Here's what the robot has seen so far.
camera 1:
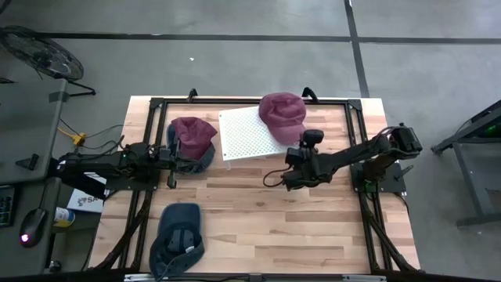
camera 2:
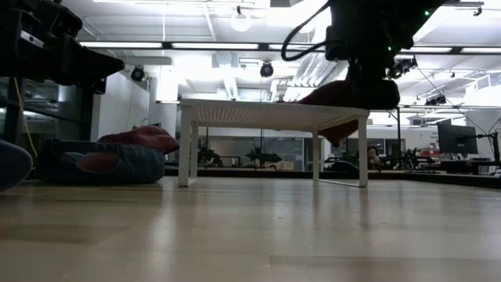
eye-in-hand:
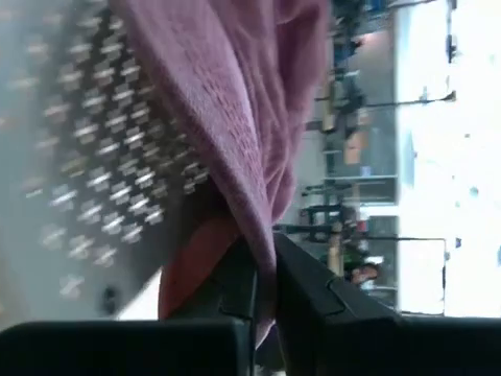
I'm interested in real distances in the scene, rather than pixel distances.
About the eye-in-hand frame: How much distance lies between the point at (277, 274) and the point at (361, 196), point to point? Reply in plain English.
Best guess: 12.4 ft.

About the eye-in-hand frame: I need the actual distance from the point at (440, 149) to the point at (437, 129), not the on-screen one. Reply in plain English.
Best guess: 0.7 ft.

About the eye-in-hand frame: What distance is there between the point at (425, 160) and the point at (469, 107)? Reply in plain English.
About 2.1 ft apart.

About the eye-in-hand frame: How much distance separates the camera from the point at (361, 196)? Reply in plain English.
Its depth is about 12.1 ft.

